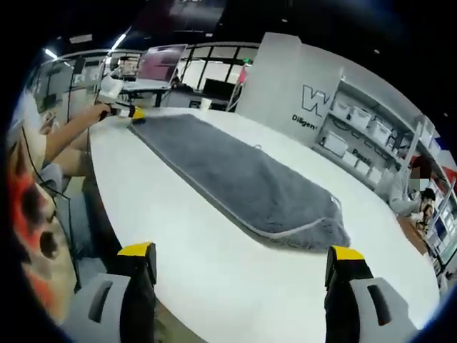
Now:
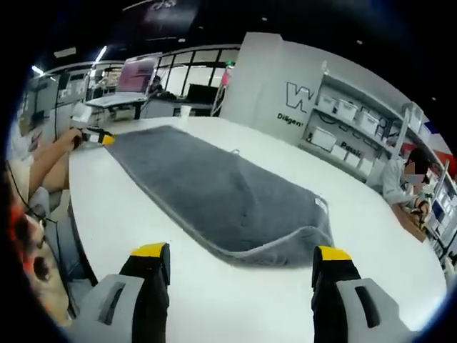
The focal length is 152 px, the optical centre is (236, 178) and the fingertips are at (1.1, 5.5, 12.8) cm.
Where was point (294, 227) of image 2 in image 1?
[314, 217]
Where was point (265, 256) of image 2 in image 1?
[292, 239]
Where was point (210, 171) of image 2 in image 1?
[236, 161]
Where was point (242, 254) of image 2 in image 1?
[271, 235]
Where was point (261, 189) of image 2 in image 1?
[284, 182]
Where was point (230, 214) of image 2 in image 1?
[257, 200]
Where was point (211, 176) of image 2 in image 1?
[237, 165]
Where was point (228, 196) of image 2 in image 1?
[255, 184]
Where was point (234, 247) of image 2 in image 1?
[264, 228]
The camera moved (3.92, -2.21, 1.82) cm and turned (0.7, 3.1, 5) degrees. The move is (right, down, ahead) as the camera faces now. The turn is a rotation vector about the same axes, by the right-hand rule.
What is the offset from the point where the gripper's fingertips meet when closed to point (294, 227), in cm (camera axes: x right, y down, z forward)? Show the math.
Match in image 1: (314, 217)
Lens distortion: too large to triangulate
Depth ≈ 25.8 cm
Right of the camera ≈ 10.6 cm
Down from the camera ≈ 9.2 cm
Offset = (right, down, depth) − fingertips = (10.6, 9.2, 25.8) − (1.1, 5.5, 12.8) = (9.5, 3.7, 13.0) cm
Between the fingers? no
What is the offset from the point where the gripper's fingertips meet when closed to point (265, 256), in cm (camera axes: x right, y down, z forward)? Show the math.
Match in image 1: (292, 239)
Lens distortion: too large to triangulate
Depth ≈ 18.7 cm
Right of the camera ≈ 4.0 cm
Down from the camera ≈ 10.9 cm
Offset = (right, down, depth) − fingertips = (4.0, 10.9, 18.7) − (1.1, 5.5, 12.8) = (2.9, 5.4, 5.9) cm
Between the fingers? no
